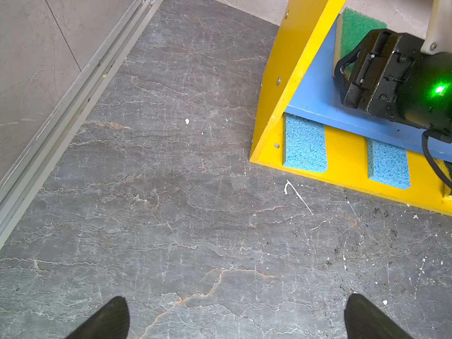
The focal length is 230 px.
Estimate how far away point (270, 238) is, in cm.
35.3
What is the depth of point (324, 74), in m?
0.298
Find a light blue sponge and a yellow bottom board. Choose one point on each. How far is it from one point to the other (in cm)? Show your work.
Light blue sponge: pixel (304, 140), depth ~ 40.0 cm
Yellow bottom board: pixel (343, 161), depth ~ 42.1 cm
Offset in the image plane ~ 8.4 cm
Depth offset = 42.1 - 40.0 = 2.1 cm
Straight-line distance = sqrt(offset in the image plane**2 + depth offset**2) = sqrt(8.4**2 + 2.1**2) = 8.7 cm
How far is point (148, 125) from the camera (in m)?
0.382
